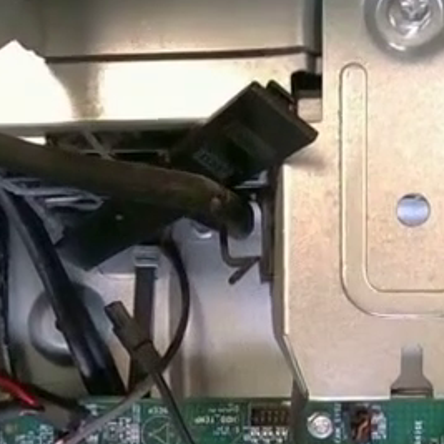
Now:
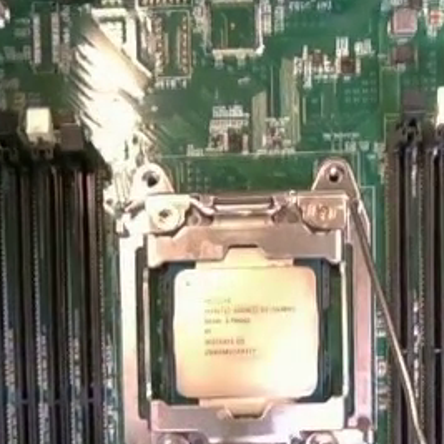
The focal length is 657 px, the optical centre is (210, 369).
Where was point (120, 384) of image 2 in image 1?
out of view
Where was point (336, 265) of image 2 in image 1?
out of view
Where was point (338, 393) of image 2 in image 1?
out of view
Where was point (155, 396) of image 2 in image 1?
out of view
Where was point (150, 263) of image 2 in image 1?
out of view
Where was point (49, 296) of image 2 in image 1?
out of view
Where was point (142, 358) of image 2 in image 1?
out of view
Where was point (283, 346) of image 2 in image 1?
out of view
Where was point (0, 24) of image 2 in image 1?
out of view
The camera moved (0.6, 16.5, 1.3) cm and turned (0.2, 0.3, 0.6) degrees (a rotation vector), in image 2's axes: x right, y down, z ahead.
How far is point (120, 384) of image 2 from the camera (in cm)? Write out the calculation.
Same point in image 1: out of view, so can't triangulate
Estimated depth ≈ 20.3 cm
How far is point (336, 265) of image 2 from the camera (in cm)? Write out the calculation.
Same point in image 1: out of view, so can't triangulate
Estimated depth ≈ 19.5 cm
